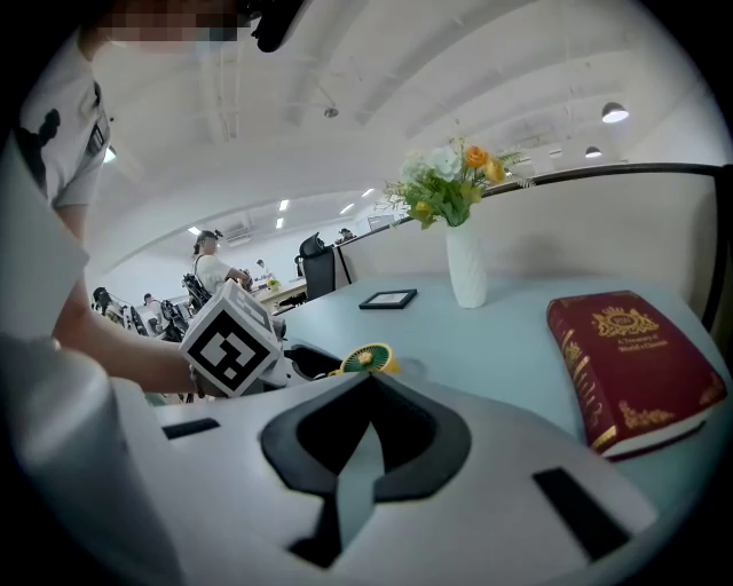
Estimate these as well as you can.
<question>What is the distance between the camera and the surface at (258, 151) (centimeters)? Tell me briefly.</question>
<answer>Its depth is about 204.7 centimetres.</answer>
<question>What is the distance between the camera and the surface at (357, 305) (centimeters)? Tell me briefly.</question>
<answer>Its depth is about 58.8 centimetres.</answer>
<question>What is the distance between the camera and the surface at (275, 231) (centimeters)? Tell me briefly.</question>
<answer>Its depth is about 406.9 centimetres.</answer>
